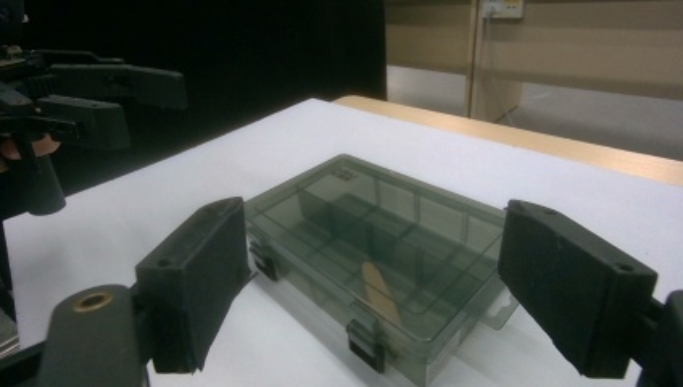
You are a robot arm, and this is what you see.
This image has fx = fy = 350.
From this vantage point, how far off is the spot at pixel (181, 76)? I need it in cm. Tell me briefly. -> From the lens, the spot at pixel (181, 76) is about 24.4 centimetres away.
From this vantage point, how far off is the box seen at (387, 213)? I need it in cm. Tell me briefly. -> From the lens, the box seen at (387, 213) is about 34.9 centimetres away.
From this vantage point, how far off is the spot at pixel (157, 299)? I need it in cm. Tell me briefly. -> From the lens, the spot at pixel (157, 299) is about 6.2 centimetres away.
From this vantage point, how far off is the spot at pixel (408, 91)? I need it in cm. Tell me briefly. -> From the lens, the spot at pixel (408, 91) is about 256.5 centimetres away.
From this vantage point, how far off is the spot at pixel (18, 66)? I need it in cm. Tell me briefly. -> From the lens, the spot at pixel (18, 66) is about 21.7 centimetres away.
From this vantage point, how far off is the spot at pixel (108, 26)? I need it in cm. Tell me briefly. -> From the lens, the spot at pixel (108, 26) is about 77.6 centimetres away.
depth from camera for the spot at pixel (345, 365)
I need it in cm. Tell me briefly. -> The camera is separated from the spot at pixel (345, 365) by 22.5 centimetres.
